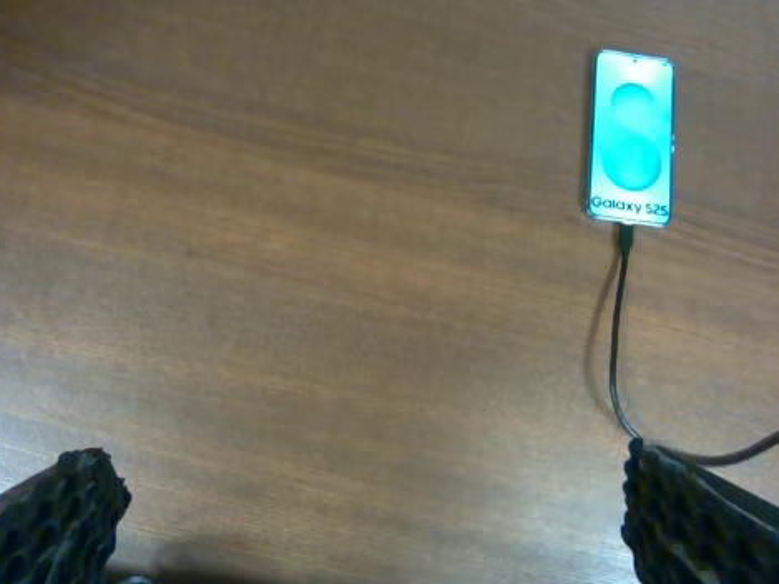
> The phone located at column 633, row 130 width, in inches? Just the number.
2.8
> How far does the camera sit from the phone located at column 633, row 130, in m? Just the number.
0.443
